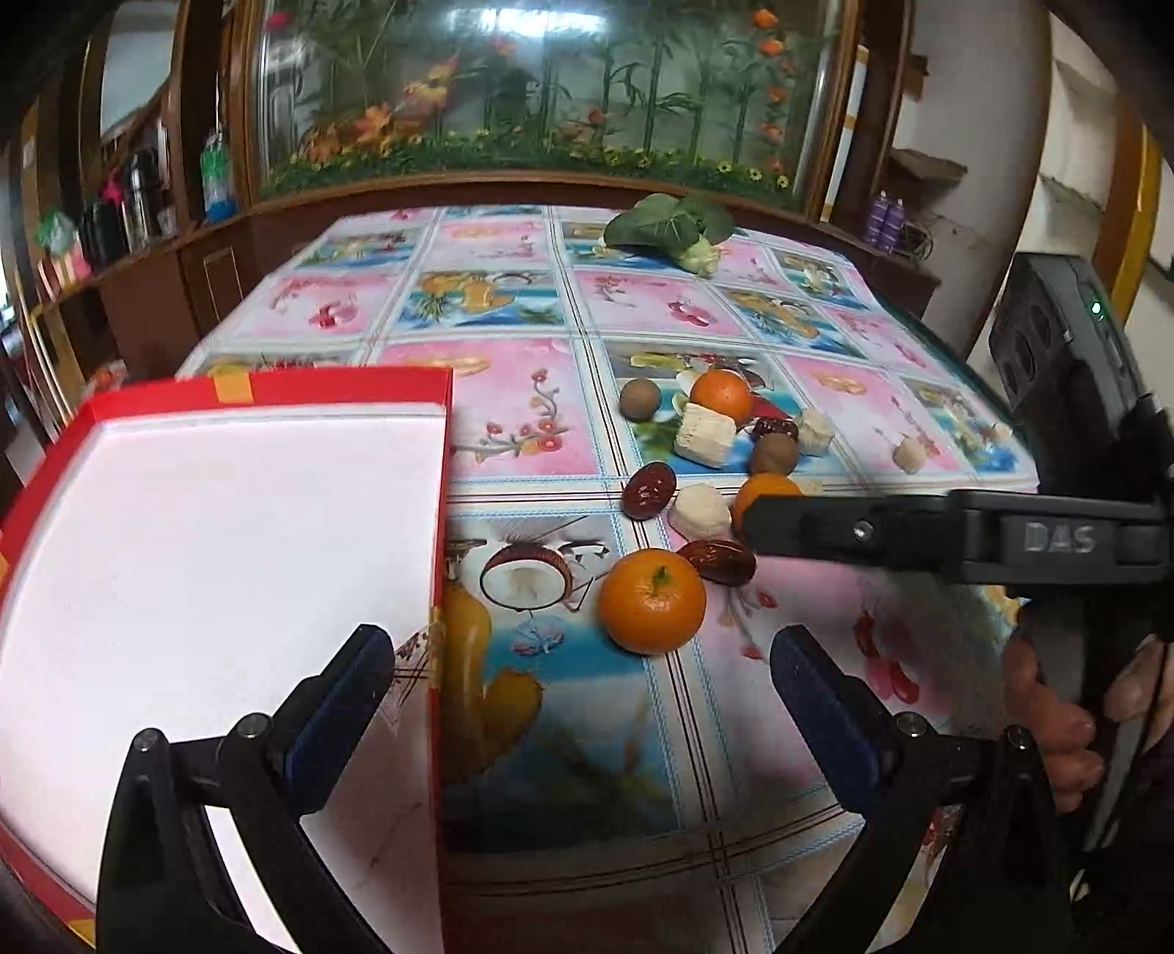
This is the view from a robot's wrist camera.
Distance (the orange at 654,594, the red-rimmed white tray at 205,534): 7.2 in.
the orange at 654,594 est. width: 1.3 in.
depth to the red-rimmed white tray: 5.6 in.
